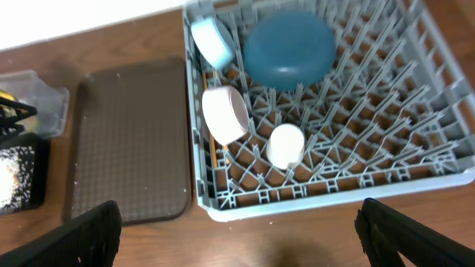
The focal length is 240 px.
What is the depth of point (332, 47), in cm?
47.2
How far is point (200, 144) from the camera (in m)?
0.468
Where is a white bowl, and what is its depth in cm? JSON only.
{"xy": [211, 35], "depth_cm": 48.9}
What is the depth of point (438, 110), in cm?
45.8
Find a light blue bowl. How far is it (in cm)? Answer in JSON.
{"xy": [289, 45], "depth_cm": 47.0}
